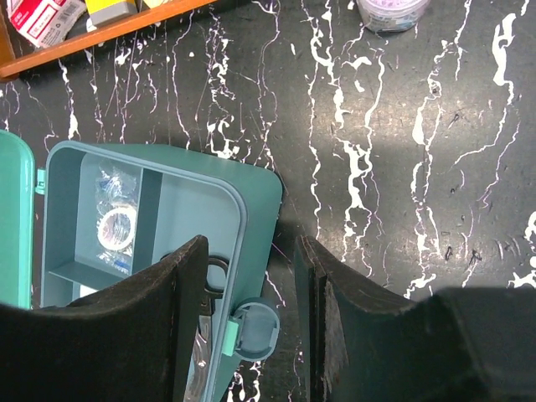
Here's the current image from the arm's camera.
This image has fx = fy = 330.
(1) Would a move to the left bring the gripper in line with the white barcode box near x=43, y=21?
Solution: Yes
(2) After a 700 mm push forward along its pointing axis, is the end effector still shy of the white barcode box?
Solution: No
